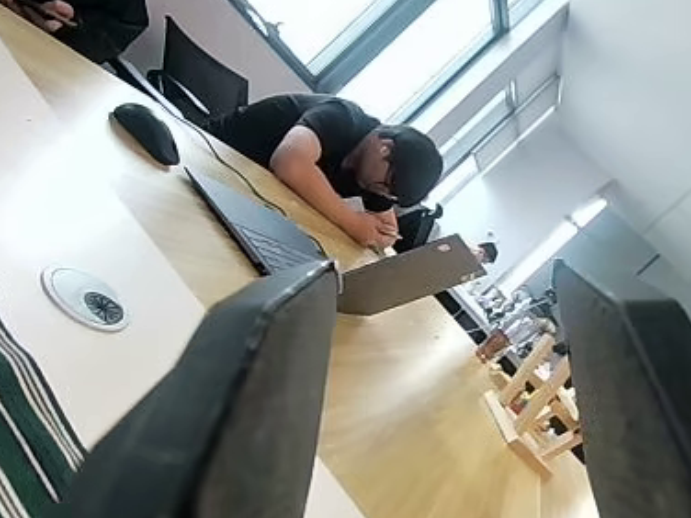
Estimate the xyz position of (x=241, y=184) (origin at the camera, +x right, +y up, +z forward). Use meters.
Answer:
(-0.178, 0.131, 1.021)

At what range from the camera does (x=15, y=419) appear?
0.267m

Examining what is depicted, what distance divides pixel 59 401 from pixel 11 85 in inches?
14.42

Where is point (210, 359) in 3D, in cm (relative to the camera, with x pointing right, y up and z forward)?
(-1.6, -1.2, 7.1)

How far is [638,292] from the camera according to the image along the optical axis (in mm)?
72

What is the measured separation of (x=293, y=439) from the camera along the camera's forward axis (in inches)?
3.29

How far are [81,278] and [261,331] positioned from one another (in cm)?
36.2

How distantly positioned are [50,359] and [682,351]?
0.322 m

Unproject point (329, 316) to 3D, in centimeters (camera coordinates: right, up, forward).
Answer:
(-0.3, -1.0, 10.2)

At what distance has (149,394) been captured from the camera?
70mm

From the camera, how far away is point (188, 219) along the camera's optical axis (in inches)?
26.97

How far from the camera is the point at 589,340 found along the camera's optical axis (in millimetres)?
79

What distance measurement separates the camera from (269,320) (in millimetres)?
76

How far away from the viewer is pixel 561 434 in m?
1.113

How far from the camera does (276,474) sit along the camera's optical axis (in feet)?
0.253
